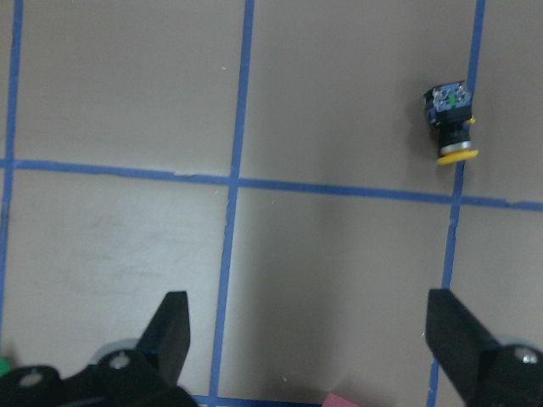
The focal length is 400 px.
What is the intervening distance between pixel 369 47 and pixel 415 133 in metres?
0.10

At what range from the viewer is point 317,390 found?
1.423 feet

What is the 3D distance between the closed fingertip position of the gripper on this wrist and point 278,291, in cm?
27.5

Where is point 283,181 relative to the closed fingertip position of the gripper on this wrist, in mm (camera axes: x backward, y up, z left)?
(-263, 60, 6)

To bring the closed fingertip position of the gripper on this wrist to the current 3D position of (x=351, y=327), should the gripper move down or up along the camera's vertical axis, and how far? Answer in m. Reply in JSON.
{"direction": "down", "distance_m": 0.098}

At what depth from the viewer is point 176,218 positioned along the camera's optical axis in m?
0.42

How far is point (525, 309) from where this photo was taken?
431 millimetres

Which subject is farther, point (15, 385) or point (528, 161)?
point (528, 161)

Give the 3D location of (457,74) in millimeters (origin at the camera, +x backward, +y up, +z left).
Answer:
(-419, 135, -189)

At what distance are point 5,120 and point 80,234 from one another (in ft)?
0.47

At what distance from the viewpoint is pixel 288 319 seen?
1.410 ft

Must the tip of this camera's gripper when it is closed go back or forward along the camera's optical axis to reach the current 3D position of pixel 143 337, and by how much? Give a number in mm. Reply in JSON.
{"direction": "back", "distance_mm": 47}

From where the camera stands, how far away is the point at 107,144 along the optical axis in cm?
41.8

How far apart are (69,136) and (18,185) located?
75 mm

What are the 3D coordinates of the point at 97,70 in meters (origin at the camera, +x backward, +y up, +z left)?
(-0.414, 0.137, 0.189)

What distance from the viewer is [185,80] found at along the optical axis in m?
0.41

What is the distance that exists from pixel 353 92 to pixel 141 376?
37.7 centimetres

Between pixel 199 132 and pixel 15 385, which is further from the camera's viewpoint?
pixel 199 132

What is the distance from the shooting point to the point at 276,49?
414mm

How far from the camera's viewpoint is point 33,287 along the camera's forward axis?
1.395 feet

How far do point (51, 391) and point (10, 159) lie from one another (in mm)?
408

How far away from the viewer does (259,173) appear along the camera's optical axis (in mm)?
421

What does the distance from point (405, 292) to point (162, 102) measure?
1.078ft

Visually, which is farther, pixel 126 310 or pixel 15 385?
pixel 126 310

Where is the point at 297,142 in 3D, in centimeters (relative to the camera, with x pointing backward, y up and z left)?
(-42.0, 6.3, -2.0)
